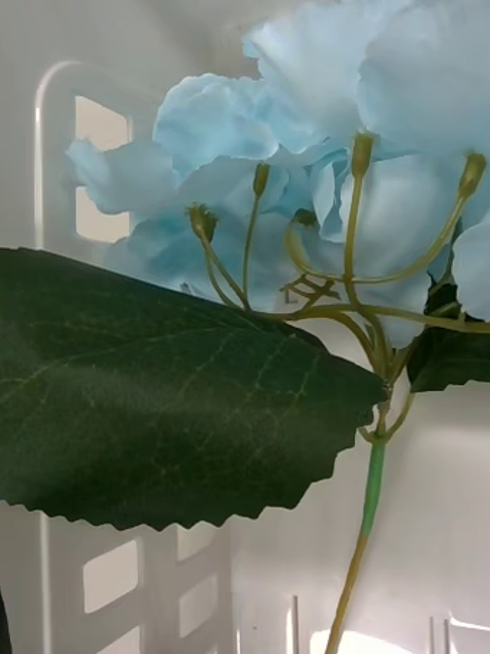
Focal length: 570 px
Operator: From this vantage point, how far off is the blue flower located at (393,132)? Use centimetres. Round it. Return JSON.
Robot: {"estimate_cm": 10}
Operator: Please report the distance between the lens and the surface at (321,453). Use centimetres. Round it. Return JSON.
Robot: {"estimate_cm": 9}
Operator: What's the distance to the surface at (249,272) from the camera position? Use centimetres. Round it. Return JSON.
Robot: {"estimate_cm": 15}
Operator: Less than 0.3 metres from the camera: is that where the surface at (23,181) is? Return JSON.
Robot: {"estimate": true}
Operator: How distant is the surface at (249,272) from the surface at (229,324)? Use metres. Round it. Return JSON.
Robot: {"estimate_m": 0.04}
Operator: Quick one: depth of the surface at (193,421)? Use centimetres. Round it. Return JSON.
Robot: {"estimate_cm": 10}
